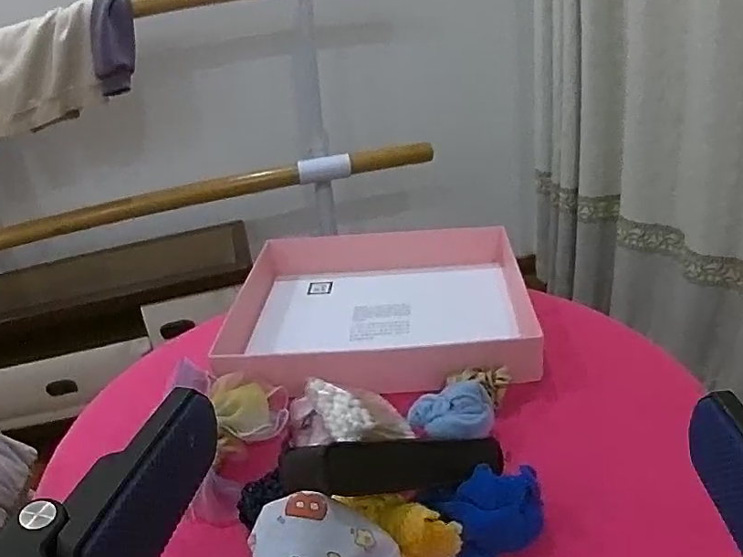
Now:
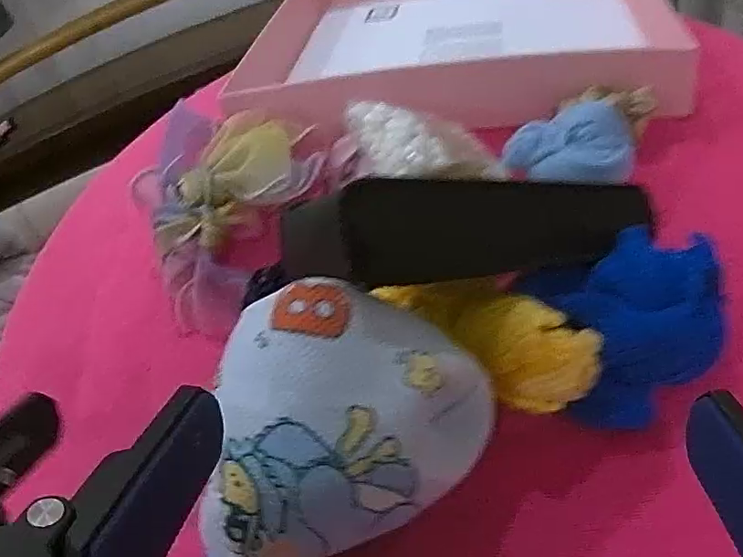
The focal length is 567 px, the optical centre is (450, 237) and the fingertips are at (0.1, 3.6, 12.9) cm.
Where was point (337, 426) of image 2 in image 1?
out of view
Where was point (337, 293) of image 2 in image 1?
[320, 499]
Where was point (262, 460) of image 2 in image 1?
out of view
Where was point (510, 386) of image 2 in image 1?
[410, 552]
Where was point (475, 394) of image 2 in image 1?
[391, 553]
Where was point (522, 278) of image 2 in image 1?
[417, 494]
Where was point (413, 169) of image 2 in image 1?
[353, 429]
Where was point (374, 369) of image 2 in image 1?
[339, 535]
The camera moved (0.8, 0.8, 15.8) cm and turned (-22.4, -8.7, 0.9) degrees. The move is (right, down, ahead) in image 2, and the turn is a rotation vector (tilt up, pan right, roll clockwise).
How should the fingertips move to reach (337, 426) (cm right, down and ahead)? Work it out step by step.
In image 1: out of view, so can't triangulate
Estimated depth ~ 13.7 cm
Right of the camera ~ -2.9 cm
Down from the camera ~ 4.8 cm
Offset = (right, down, depth) - fingertips = (-2.9, 4.8, 13.7) - (0.1, 3.6, 12.9) = (-3.0, 1.2, 0.8) cm
Is that point where the fingertips would close? maybe
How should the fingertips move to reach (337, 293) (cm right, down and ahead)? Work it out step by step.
In image 1: (320, 499)
Lens distortion: too large to triangulate
Estimated depth ~ 15.5 cm
Right of the camera = (x - centre x) * depth / focal length = (337 - 450) * 15.5 / 567 = -3.1 cm
Down from the camera = (y - centre y) * depth / focal length = (293 - 237) * 15.5 / 567 = 1.5 cm
Offset = (right, down, depth) - fingertips = (-3.1, 1.5, 15.5) - (0.1, 3.6, 12.9) = (-3.2, -2.1, 2.6) cm
Is that point where the fingertips would close? no
